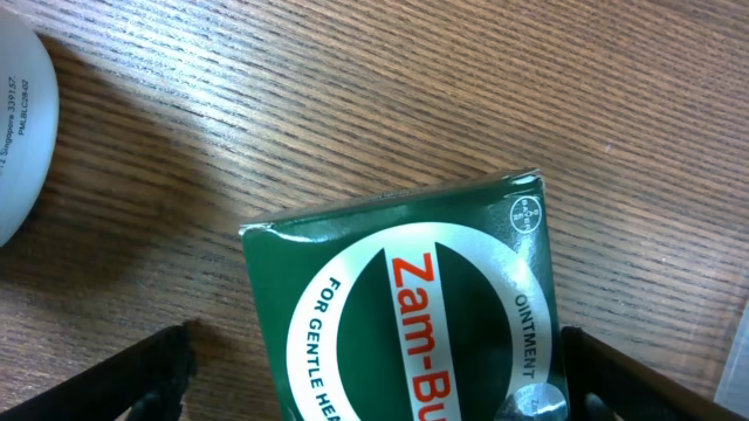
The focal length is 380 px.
Does the white bottle at pixel <29, 97> appear on the left or right relative to the tool tip? Format: JSON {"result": "left"}
Please report the left/right offset of the green Zam-Buk box at pixel <402, 280> from the gripper. Report lengths in centimetres. Format: JSON Use signs: + is right. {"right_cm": 0.6}
How far forward is the white bottle at pixel <29, 97>, measured from the fingertips along where the gripper points (centimetres)? Format: JSON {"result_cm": 1.1}
